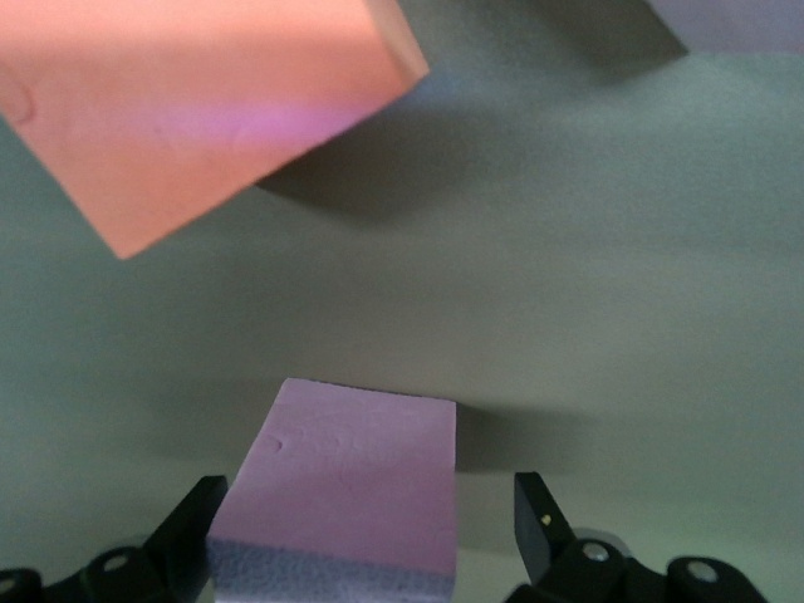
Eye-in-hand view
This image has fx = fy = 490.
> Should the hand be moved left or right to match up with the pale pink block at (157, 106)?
Left
